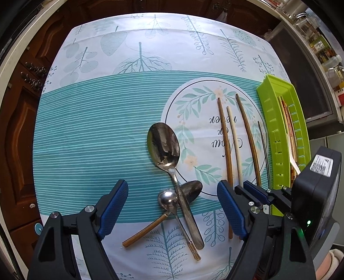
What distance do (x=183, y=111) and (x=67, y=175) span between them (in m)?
0.210

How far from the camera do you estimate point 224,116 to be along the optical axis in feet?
0.671

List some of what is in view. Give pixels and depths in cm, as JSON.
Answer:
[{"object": "patterned tablecloth", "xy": [101, 133], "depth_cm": 17.9}, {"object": "small steel spoon", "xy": [168, 198], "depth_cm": 16.4}, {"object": "large steel spoon", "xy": [164, 146], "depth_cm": 15.6}, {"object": "green tray", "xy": [273, 133], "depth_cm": 19.8}, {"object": "dark spoon", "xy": [191, 190], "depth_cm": 16.5}]

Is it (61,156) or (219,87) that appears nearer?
(61,156)

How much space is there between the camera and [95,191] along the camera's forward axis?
0.164 m

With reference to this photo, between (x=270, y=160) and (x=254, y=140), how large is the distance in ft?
0.188

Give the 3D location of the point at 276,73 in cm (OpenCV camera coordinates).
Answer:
(29.1, -19.1, 25.9)

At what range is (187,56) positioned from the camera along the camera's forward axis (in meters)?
0.220

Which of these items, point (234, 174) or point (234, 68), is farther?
point (234, 68)

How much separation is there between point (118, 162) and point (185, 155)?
9.4cm

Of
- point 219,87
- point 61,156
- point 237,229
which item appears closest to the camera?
point 237,229

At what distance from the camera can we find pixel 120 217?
0.163 metres

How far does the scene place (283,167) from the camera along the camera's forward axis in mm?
171

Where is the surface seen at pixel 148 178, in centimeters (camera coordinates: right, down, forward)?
(-3.3, 5.3, 17.8)

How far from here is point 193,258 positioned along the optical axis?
0.532 ft

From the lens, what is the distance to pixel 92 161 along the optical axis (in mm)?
171

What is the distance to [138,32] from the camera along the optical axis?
221 mm

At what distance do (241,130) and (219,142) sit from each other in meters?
0.051
